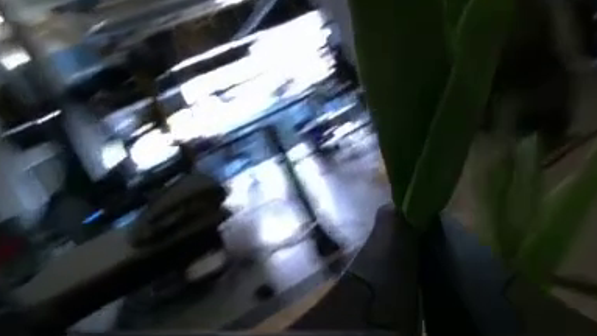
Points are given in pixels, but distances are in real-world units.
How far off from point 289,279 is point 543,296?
132.78 inches

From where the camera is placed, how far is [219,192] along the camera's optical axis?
1.047m

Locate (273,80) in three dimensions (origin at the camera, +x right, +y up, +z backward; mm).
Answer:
(-225, 857, -4993)

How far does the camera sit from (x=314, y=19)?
5.104 metres

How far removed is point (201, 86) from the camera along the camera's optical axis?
16.049 ft

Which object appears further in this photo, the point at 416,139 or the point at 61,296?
the point at 61,296

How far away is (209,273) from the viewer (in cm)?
420.7

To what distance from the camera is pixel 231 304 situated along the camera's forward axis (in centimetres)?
341.8

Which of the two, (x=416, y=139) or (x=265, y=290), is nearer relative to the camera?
(x=416, y=139)

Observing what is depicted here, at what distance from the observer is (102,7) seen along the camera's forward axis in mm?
4736

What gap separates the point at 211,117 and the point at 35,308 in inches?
159.37

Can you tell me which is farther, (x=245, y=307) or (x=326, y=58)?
(x=326, y=58)

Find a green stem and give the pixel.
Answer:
(390, 45)

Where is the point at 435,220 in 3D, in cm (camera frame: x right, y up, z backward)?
(2.6, -1.0, -9.6)

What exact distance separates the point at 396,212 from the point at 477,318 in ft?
0.133

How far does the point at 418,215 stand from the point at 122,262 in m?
0.932

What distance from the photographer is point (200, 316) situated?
348.0 centimetres

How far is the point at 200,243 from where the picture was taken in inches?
38.80
